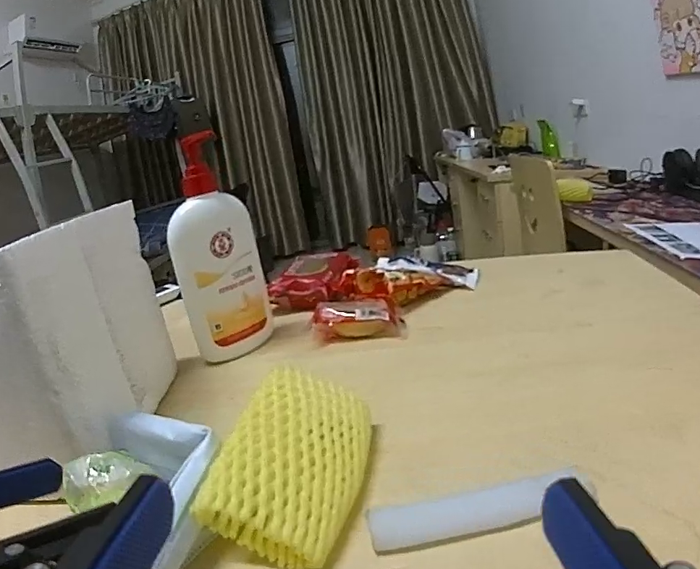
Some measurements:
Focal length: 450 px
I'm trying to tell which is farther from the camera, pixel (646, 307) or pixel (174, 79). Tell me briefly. Pixel (174, 79) is further.
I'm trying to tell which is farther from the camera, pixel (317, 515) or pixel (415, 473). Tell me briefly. Pixel (415, 473) is further.
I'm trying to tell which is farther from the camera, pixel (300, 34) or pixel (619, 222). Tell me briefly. Pixel (300, 34) is further.
